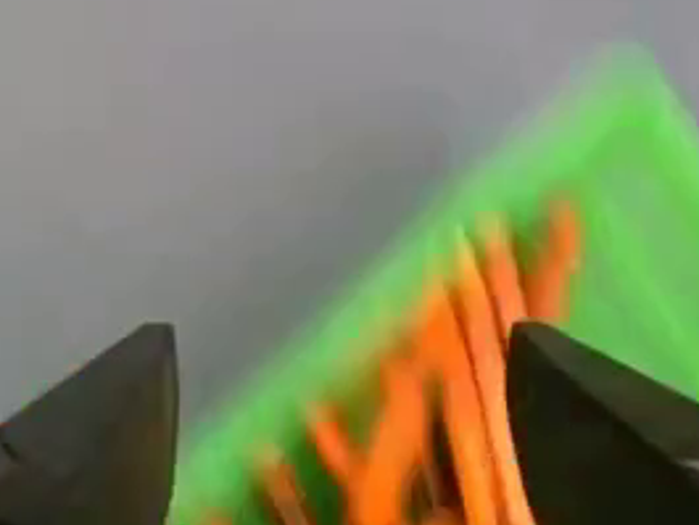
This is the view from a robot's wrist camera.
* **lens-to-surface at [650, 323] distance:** 223 mm
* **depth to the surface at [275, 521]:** 192 mm
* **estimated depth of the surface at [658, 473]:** 78 mm
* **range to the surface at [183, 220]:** 192 mm
